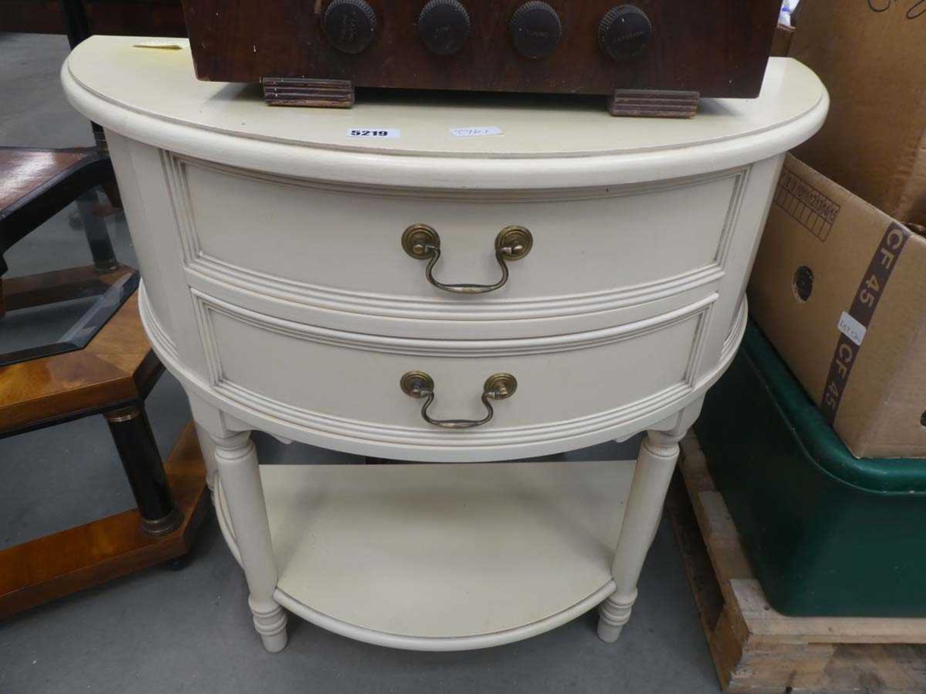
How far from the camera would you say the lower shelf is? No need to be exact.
54 in
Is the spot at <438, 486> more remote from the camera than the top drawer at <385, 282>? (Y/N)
Y
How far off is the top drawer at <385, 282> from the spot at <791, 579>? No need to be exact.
30 in
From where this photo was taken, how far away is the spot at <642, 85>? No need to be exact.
32 in
